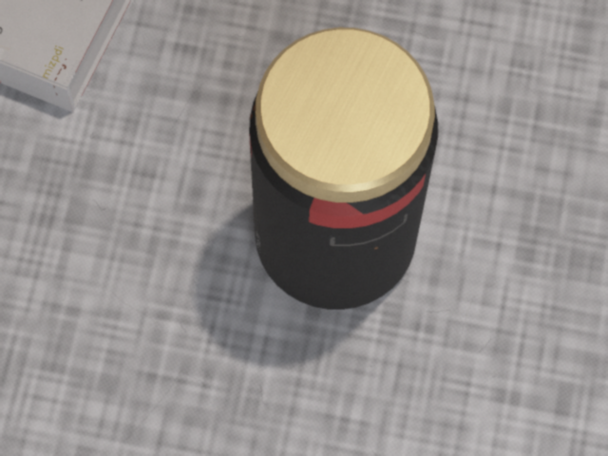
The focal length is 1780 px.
How far away from the viewer does the jar seen at (340, 165) sit?
Answer:
Depth: 64.1 centimeters.
How far away from the viewer does the spot at pixel (375, 254) sit?
Answer:
Depth: 70.6 centimeters.
How far away from the viewer does the spot at pixel (410, 136) sit?
Answer:
Depth: 64.5 centimeters.
How far away from the viewer does the spot at pixel (508, 147) sit?
Answer:
Depth: 80.0 centimeters.
How far away from the viewer does the spot at pixel (579, 209) sit?
Answer:
Depth: 79.1 centimeters.
